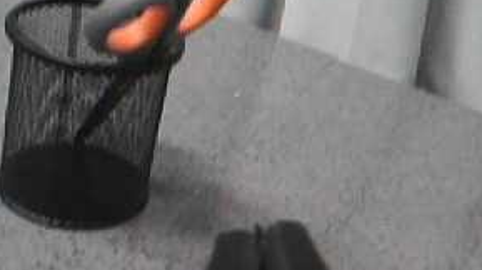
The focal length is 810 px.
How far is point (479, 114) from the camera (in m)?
0.657
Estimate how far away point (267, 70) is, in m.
0.646
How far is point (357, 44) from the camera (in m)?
0.691
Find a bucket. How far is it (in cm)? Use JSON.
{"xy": [84, 114], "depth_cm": 39.1}
